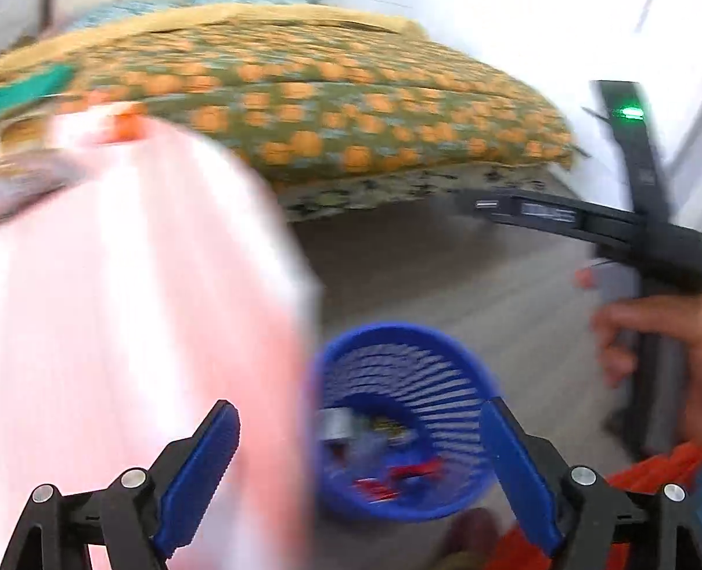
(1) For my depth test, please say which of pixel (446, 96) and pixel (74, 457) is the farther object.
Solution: pixel (446, 96)
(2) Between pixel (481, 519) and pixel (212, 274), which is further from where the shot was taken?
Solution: pixel (481, 519)
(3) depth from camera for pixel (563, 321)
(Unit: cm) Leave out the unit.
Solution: 93.2
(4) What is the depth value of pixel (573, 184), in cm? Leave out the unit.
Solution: 151.0
